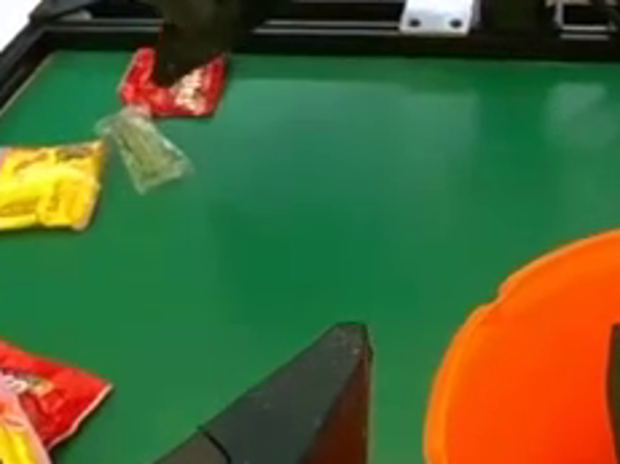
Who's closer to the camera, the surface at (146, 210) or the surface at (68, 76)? the surface at (146, 210)
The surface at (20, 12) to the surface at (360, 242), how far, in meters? 2.568 meters
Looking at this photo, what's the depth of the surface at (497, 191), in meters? 0.499 meters
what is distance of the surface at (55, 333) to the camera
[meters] 0.452 meters
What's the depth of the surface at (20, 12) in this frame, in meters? 2.772 meters
